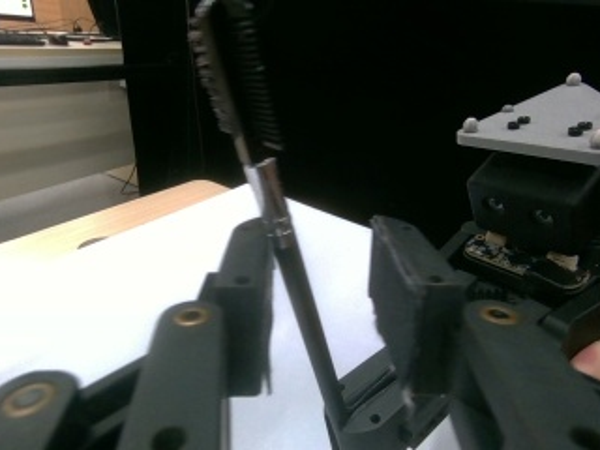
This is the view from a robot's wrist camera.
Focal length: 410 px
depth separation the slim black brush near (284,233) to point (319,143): 43 in
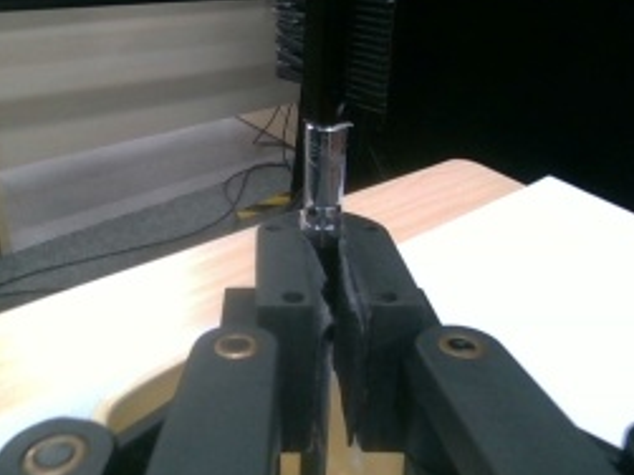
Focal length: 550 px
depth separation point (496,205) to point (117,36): 31 in
